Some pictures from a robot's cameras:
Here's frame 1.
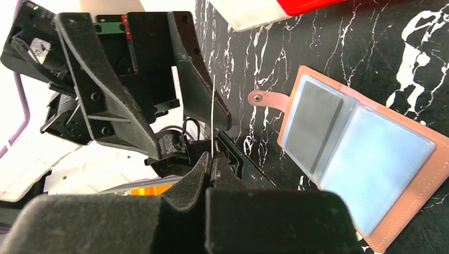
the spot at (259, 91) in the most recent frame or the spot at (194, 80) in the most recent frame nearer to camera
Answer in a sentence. Of the spot at (259, 91) in the most recent frame and the spot at (194, 80) in the most recent frame, the shallower in depth is the spot at (194, 80) in the most recent frame.
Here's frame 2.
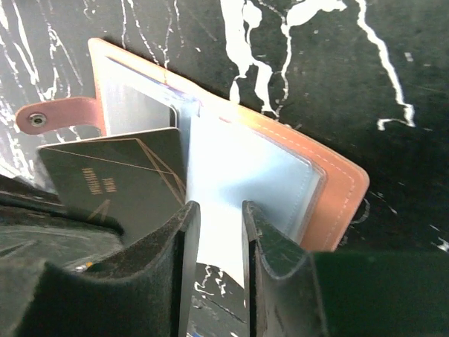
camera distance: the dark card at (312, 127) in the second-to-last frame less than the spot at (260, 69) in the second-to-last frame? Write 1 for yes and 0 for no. 1
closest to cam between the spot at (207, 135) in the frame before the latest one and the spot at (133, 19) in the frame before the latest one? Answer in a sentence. Comparing the spot at (207, 135) in the frame before the latest one with the spot at (133, 19) in the frame before the latest one, the nearer to the camera is the spot at (133, 19) in the frame before the latest one.
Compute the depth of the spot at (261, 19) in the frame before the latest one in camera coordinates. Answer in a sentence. The range from the camera to the spot at (261, 19) in the frame before the latest one is 26.5 cm.
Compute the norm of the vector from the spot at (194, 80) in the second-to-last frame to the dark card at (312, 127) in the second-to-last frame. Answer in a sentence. The vector from the spot at (194, 80) in the second-to-last frame to the dark card at (312, 127) in the second-to-last frame has a length of 12.7 cm.
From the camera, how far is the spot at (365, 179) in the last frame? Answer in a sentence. Looking through the camera, the spot at (365, 179) in the last frame is about 10.8 cm away.
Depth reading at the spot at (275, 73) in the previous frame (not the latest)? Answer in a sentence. The distance from the camera to the spot at (275, 73) in the previous frame (not the latest) is 30.3 cm.
